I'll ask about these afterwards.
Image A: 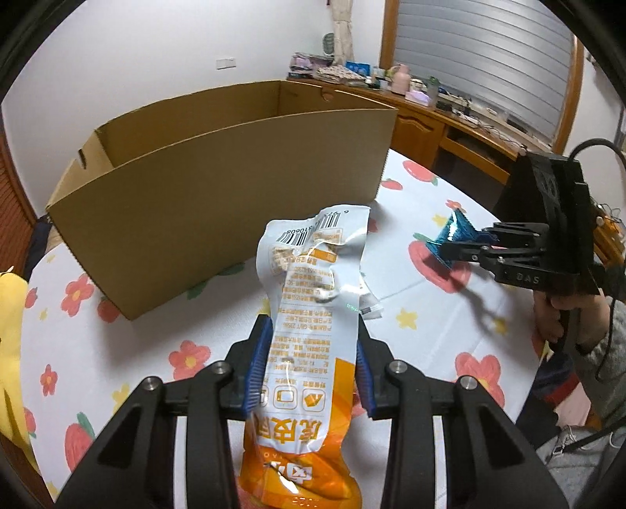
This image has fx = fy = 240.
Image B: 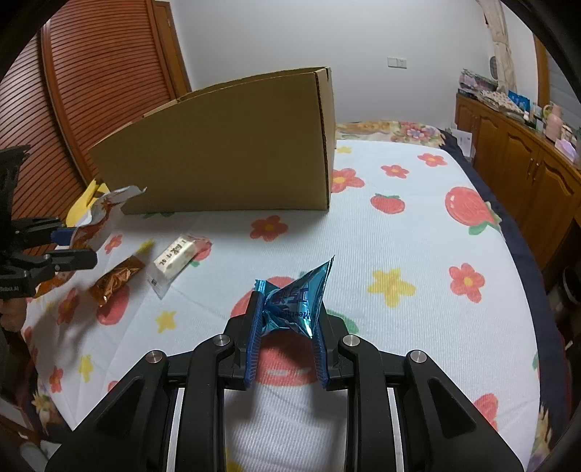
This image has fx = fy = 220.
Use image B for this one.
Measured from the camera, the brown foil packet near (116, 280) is 0.166 meters away.
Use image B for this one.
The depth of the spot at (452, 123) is 1.449 meters.
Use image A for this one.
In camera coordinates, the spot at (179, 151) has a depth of 0.113 meters.
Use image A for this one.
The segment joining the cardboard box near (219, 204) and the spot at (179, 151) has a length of 0.053 meters.
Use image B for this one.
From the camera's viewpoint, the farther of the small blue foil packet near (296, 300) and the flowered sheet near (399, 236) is the flowered sheet.
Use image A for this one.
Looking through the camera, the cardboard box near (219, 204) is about 0.159 meters away.
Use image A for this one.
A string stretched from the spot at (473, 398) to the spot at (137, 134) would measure 0.406 meters.
